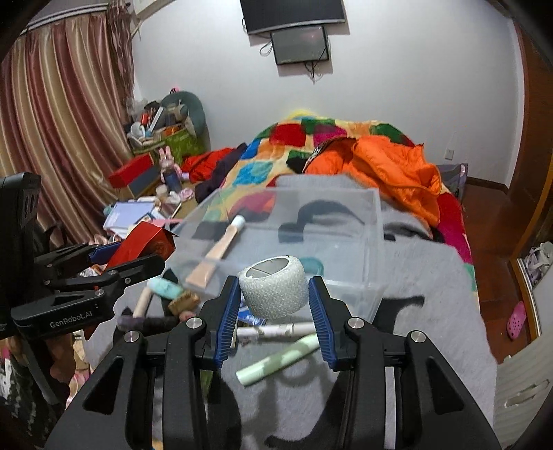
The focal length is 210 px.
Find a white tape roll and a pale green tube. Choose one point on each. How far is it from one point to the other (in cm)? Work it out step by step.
White tape roll: pixel (273, 286), depth ≈ 10.7 cm
Pale green tube: pixel (248, 375), depth ≈ 15.9 cm
Gap across the image ≈ 10.4 cm
Depth gap = 15.9 − 10.7 = 5.2 cm
Total distance = √(gap across the image² + depth gap²) = √(10.4² + 5.2²) = 11.6 cm
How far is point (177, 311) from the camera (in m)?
0.235
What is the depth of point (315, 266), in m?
0.250
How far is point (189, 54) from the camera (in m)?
1.316
